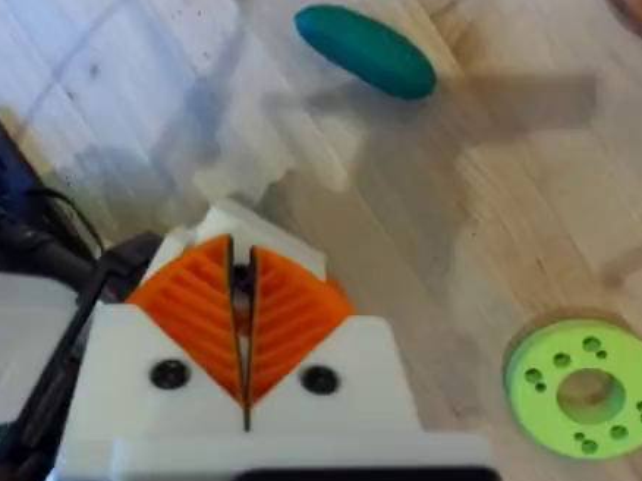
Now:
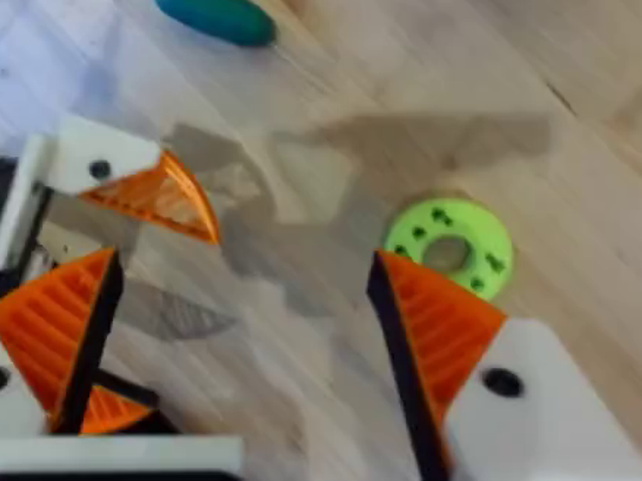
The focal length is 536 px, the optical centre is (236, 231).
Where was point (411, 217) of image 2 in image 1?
[557, 340]
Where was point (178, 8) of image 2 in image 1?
[320, 35]
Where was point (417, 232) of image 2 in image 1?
[559, 357]
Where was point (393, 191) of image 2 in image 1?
[535, 296]
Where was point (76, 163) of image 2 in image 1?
hidden
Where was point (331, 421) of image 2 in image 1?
out of view
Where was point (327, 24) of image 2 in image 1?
[501, 87]
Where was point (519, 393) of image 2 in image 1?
on the gripper
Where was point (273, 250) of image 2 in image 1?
hidden
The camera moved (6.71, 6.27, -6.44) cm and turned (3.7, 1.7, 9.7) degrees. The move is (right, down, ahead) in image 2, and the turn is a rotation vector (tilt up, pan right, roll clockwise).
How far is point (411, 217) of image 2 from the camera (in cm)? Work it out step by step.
In image 1: (557, 340)
Lens distortion: small
With the camera's turn undone = (557, 340) rotated by (-3.7, -1.7, -9.7) degrees = (556, 320)
Disparity in x = 556 - 411 = 145 px
Pixels from centre = 556 - 236 = 320 px
Depth = (focal length · move right - pixels from centre · move ahead) / disparity = (536 · 6.71 - 320 · (-6.44)) / 145 = (3596.56 - (-2060.8)) / 145 = 5657.36 / 145 = 39.0 cm
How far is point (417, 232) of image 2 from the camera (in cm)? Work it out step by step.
In image 1: (559, 357)
Lens distortion: small
With the camera's turn undone = (559, 357) rotated by (-3.7, -1.7, -9.7) degrees = (561, 336)
Disparity in x = 561 - 417 = 144 px
Pixels from centre = 561 - 236 = 325 px
Depth = (focal length · move right - pixels from centre · move ahead) / disparity = (536 · 6.71 - 325 · (-6.44)) / 144 = (3596.56 - (-2093)) / 144 = 5689.56 / 144 = 39.5 cm
